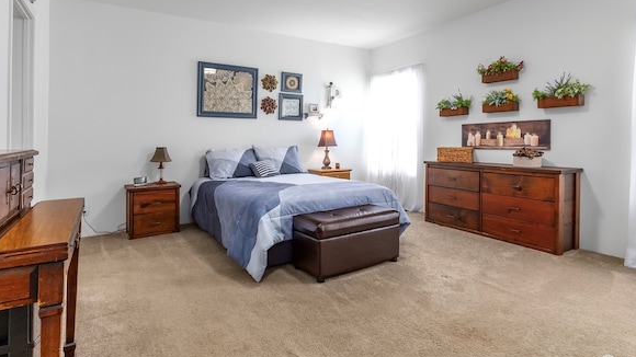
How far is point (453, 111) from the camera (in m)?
4.66
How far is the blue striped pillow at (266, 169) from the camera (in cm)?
454.7
